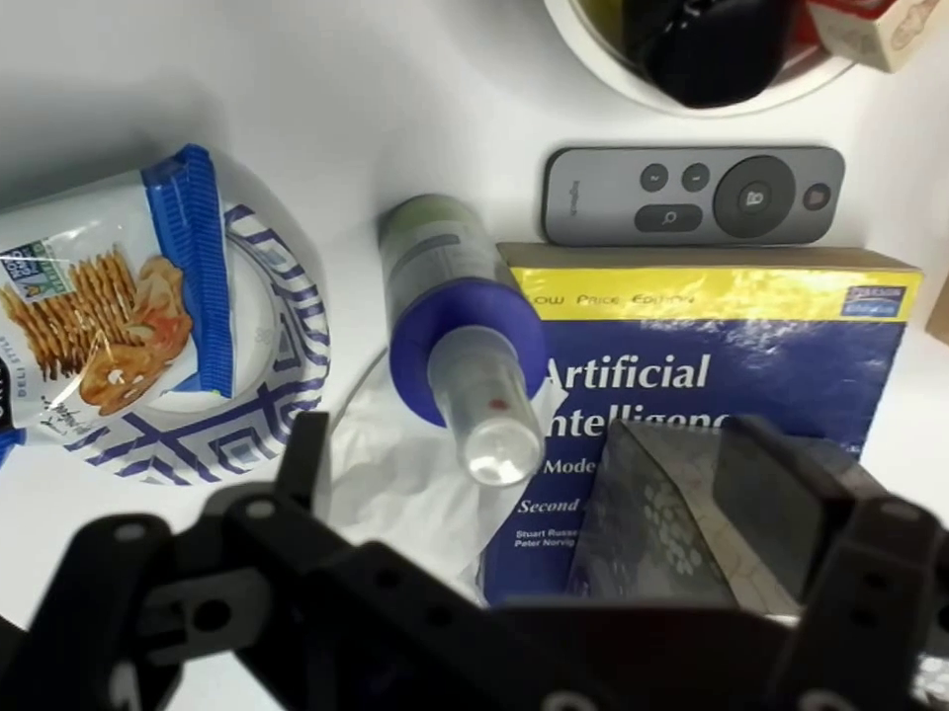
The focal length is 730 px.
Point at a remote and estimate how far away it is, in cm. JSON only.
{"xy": [696, 197], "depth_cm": 33.5}
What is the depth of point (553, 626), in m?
0.091
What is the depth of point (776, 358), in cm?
33.2
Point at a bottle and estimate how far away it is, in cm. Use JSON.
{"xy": [464, 307], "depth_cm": 21.6}
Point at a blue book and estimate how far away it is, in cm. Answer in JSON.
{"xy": [717, 361], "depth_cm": 33.2}
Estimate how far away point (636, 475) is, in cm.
31.5
